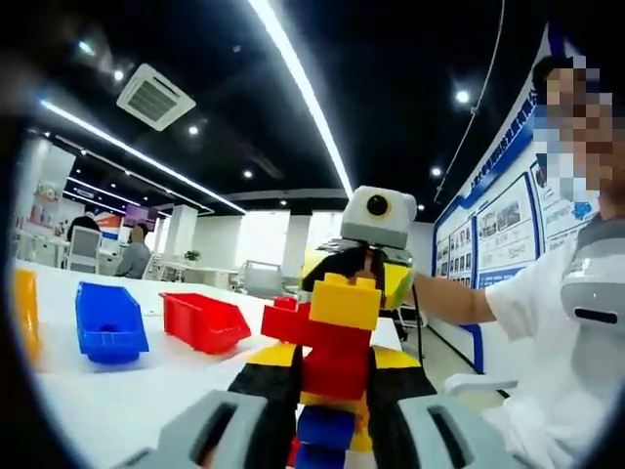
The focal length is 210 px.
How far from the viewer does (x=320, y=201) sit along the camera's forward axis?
5106 millimetres

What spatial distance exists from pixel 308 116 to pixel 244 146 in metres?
1.249

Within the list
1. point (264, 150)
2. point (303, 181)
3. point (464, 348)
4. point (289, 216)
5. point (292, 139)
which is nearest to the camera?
point (464, 348)

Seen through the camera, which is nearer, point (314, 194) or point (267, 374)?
point (267, 374)

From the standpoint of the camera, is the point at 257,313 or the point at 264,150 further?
the point at 264,150

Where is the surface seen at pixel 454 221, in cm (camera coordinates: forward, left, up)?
(307.3, -222.0, 53.5)

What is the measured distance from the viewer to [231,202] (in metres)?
4.862

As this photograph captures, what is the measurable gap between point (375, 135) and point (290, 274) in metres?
3.670

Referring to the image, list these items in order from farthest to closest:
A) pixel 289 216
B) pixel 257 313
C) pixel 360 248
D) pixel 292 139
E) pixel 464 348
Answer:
pixel 289 216 > pixel 292 139 > pixel 464 348 > pixel 257 313 > pixel 360 248

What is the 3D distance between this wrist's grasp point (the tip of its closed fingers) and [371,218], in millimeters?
136

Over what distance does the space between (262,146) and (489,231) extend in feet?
11.248

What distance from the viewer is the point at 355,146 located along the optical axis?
2785mm

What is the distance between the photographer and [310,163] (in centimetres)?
347.1

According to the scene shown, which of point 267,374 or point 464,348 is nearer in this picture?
point 267,374

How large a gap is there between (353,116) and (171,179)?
4.181 m

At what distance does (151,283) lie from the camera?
0.712m

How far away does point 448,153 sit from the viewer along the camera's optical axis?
2.468m

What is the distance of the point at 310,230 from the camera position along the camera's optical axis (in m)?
5.202

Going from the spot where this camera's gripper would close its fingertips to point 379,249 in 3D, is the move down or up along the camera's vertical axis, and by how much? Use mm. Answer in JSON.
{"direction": "up", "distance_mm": 53}

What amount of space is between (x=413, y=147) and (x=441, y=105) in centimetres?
95.2

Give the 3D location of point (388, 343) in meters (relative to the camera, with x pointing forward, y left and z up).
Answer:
(0.495, -0.163, -0.242)

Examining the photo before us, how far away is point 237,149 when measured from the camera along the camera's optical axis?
116.47 inches

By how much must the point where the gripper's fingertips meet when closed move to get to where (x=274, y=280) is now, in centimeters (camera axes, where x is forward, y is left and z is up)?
(220.0, 59.7, -28.2)

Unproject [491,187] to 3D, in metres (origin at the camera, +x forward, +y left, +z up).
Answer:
(1.726, -1.898, 0.748)

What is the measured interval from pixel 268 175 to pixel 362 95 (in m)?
2.704

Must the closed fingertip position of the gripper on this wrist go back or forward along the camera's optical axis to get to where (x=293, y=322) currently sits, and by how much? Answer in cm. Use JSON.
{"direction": "back", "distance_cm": 2.2}

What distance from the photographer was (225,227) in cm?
519.0
